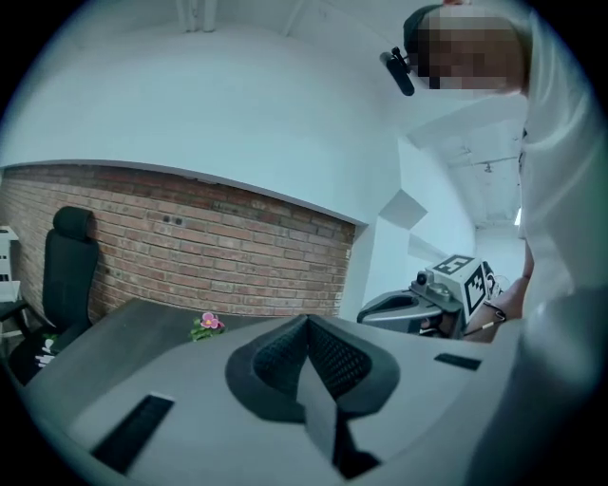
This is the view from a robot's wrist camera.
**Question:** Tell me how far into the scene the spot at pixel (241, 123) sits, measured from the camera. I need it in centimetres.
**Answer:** Close to 56 centimetres.

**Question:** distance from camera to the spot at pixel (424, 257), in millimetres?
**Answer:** Depth: 1402 millimetres.

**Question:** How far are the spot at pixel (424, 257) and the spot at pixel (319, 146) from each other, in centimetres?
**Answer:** I'd say 165 centimetres.

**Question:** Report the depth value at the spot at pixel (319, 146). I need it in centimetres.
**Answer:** Depth: 73 centimetres.

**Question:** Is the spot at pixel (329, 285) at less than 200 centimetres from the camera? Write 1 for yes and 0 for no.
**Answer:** 1

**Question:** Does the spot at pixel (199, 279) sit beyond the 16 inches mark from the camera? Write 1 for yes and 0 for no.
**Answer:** 1

